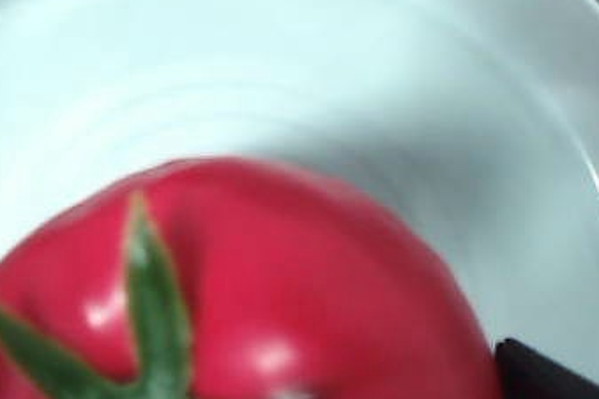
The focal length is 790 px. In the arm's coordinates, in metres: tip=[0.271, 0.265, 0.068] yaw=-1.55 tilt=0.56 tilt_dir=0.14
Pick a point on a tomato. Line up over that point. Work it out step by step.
Tomato: at (218, 391)
Spot straight below the gripper: (205, 367)
Error right in the picture ≈ 0.004 m
Error up in the picture ≈ 0.000 m
Picture right, in the arm's axes = (cos(yaw), sin(yaw)) = (cos(-1.55), sin(-1.55)) = (0.021, -1.000)
Picture up, in the arm's axes = (-sin(yaw), cos(yaw)) = (1.000, 0.021)
Move = error right × picture right + error up × picture up = 0.004 × (0.021, -1.000) + 0.000 × (1.000, 0.021) = (0.000, -0.004) m
Target = tip + move = (0.271, 0.265) + (0.000, -0.004) = (0.271, 0.261) m
Length of the move = √(0.000² + (-0.004)²) = 0.004 m
Already lined up (within 0.02 m)? 0.004 < 0.02, so yes
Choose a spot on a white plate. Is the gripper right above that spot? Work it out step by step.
White plate: at (320, 15)
Spot straight below the gripper: (205, 367)
Error right in the picture ≈ 0.021 m
Error up in the picture ≈ 0.072 m
Picture right, in the arm's axes = (cos(yaw), sin(yaw)) = (cos(-1.55), sin(-1.55)) = (0.021, -1.000)
Picture up, in the arm's axes = (-sin(yaw), cos(yaw)) = (1.000, 0.021)
Move = error right × picture right + error up × picture up = 0.021 × (0.021, -1.000) + 0.072 × (1.000, 0.021) = (0.072, -0.019) m
Target = tip + move = (0.271, 0.265) + (0.072, -0.019) = (0.343, 0.246) m
Length of the move = √(0.072² + (-0.019)²) = 0.074 m
Lined up (within 0.02 m)? 0.074 ≥ 0.02, so no
